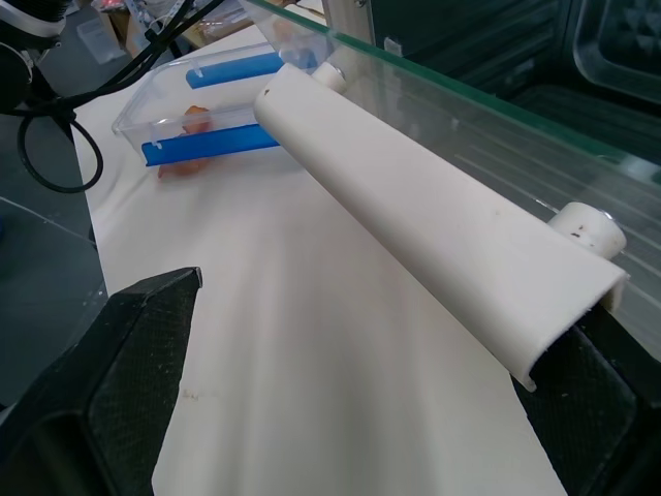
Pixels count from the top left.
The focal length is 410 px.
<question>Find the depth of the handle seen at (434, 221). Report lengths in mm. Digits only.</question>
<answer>85</answer>
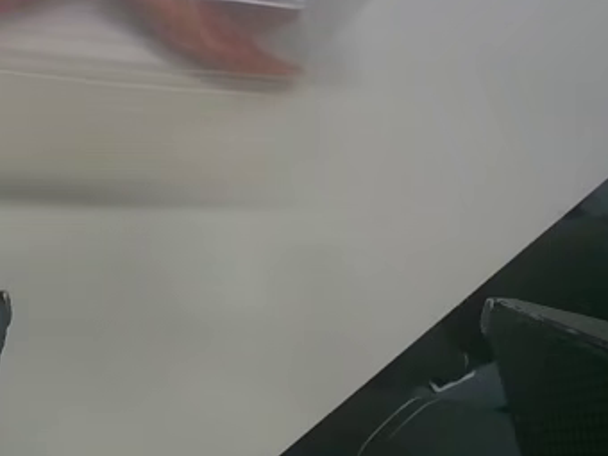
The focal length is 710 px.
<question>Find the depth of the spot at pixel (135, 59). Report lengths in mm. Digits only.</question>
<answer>180</answer>
